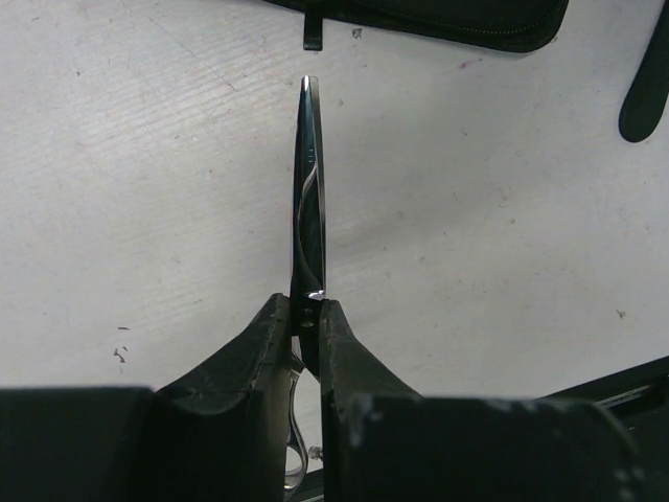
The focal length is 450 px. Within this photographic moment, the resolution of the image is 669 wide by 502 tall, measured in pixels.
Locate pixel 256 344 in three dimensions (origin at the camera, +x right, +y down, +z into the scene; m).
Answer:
(-0.017, 0.021, 0.099)

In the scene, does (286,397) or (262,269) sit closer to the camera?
(286,397)

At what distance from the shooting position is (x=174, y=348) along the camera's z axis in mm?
239

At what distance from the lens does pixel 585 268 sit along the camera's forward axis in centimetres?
25.1

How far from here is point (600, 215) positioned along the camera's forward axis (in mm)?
243

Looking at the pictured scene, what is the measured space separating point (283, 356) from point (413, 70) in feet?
0.544

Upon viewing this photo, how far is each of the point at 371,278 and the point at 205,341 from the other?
3.73 inches

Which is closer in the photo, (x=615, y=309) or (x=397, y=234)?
(x=397, y=234)

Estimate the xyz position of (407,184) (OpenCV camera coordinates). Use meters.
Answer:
(0.036, -0.033, 0.228)

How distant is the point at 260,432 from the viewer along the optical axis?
0.065 meters

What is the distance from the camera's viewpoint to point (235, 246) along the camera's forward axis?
0.228 m

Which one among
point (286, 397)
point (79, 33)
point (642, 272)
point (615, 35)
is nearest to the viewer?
point (286, 397)

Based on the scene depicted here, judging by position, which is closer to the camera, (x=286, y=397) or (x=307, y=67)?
(x=286, y=397)

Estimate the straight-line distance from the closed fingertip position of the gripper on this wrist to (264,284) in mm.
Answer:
90

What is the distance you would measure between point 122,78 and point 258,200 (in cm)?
8.2

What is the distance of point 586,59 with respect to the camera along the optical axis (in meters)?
0.221

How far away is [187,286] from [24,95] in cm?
11.4

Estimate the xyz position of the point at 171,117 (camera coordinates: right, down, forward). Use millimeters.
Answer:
(-76, -62, 209)

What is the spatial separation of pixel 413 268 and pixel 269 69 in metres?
0.122

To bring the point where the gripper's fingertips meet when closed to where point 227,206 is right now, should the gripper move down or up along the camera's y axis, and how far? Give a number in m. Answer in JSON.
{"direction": "up", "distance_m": 0.041}

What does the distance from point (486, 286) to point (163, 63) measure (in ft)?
0.643

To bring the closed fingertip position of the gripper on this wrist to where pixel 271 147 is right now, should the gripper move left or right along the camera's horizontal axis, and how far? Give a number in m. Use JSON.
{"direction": "left", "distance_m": 0.021}

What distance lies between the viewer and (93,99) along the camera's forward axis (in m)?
0.203

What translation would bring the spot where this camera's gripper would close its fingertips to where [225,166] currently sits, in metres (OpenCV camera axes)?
(-0.044, -0.059, 0.068)

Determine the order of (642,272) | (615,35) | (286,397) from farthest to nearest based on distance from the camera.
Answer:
(642,272) > (615,35) > (286,397)

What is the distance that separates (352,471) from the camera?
0.030 m

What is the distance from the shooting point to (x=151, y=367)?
240 mm
